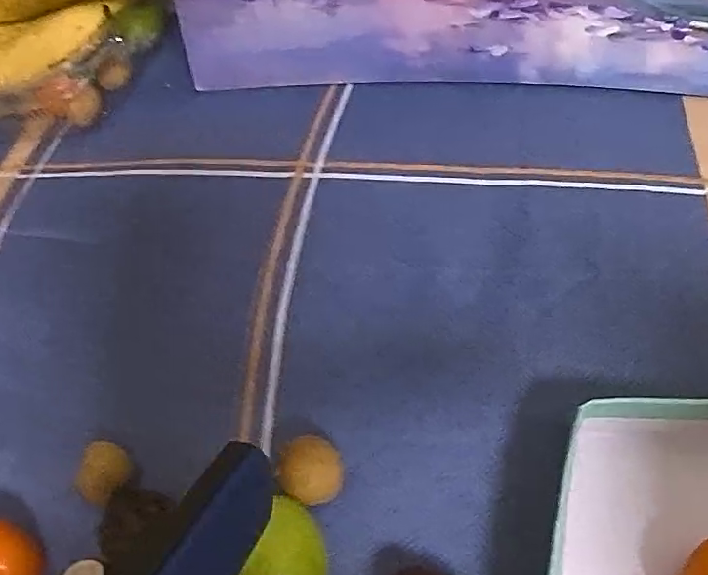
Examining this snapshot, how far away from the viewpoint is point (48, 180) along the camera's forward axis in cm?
33.7

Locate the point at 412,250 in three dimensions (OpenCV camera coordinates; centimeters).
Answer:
(2.5, -1.6, 26.0)

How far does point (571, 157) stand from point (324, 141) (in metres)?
0.126

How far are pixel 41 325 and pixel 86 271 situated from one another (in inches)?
1.46

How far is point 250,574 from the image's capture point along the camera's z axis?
0.177m

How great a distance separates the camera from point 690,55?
0.263 m

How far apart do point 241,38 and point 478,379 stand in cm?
22.9

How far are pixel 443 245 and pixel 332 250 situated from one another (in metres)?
0.050

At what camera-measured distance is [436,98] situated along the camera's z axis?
30.9 cm

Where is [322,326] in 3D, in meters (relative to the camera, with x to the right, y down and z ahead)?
(-0.013, 0.016, 0.250)

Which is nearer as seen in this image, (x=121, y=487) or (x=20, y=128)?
(x=121, y=487)

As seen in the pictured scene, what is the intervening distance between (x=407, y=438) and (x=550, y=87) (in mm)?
204

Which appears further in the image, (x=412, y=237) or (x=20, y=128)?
(x=20, y=128)

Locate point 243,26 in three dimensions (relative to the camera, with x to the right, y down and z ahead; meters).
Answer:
(-0.069, -0.143, 0.313)

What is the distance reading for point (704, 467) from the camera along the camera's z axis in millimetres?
186

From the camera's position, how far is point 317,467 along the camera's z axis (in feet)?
0.670

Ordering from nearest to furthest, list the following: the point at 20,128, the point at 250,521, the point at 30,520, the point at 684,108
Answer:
1. the point at 250,521
2. the point at 30,520
3. the point at 684,108
4. the point at 20,128

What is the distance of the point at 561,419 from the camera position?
0.210 meters

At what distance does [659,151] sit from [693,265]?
7.0cm

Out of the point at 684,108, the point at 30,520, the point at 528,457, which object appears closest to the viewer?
the point at 528,457

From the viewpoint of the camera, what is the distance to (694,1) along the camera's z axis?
0.792 ft

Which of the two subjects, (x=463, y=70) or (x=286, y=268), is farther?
(x=463, y=70)

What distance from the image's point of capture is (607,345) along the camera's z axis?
219 mm
